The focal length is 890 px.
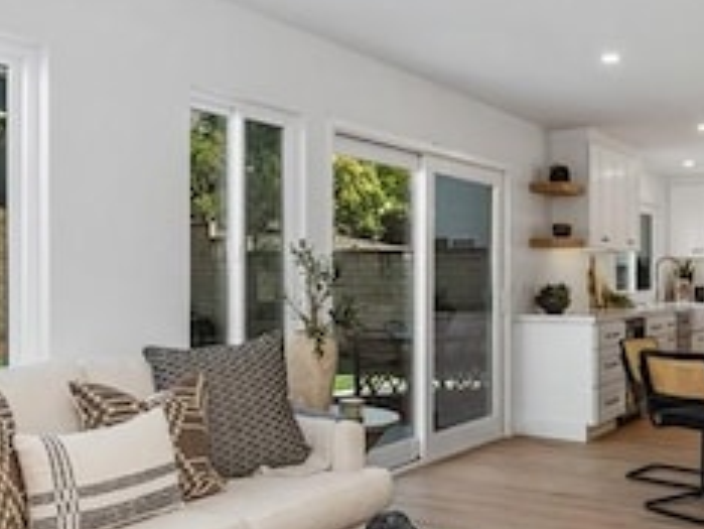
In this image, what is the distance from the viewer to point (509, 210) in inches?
273

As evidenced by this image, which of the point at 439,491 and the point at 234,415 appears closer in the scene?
the point at 234,415

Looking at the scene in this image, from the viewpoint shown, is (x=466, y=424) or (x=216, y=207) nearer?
(x=216, y=207)

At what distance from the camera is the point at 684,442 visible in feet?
21.5

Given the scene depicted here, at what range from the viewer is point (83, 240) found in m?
3.52

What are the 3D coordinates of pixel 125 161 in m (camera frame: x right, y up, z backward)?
(-0.93, 0.42, -3.70)

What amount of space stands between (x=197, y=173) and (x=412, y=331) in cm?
227

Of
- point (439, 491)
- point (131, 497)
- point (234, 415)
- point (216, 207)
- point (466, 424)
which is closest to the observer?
point (131, 497)

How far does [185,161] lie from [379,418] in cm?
145

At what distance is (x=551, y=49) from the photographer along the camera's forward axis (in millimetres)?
5033

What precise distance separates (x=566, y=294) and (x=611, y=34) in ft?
9.27

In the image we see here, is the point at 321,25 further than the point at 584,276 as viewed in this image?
No

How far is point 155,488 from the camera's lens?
2742 mm

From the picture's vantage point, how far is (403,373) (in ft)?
19.1

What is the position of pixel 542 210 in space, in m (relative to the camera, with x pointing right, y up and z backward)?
(1.64, 0.46, -7.53)

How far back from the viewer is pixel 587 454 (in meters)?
6.11

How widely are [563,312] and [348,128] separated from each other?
9.37ft

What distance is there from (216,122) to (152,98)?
1.75ft

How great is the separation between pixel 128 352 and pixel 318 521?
116 cm

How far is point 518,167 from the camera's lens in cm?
706

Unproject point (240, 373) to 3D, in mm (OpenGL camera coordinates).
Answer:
(-426, -422, -3425)

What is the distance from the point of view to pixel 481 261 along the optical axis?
6.75 m

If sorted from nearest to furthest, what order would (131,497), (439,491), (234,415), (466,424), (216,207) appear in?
(131,497) < (234,415) < (216,207) < (439,491) < (466,424)
